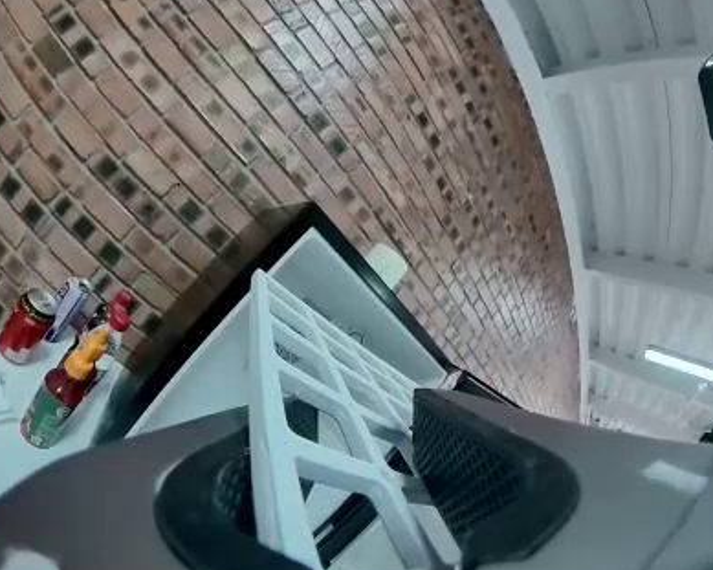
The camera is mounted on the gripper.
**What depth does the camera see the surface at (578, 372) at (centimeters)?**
About 259 centimeters.

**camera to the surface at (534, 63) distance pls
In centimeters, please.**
About 98 centimeters.

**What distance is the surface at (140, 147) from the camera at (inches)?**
About 17 inches.

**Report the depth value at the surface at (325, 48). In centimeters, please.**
About 55 centimeters.

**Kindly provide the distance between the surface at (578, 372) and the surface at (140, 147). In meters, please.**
About 3.88 meters.

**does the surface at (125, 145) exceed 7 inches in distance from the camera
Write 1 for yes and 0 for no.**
1

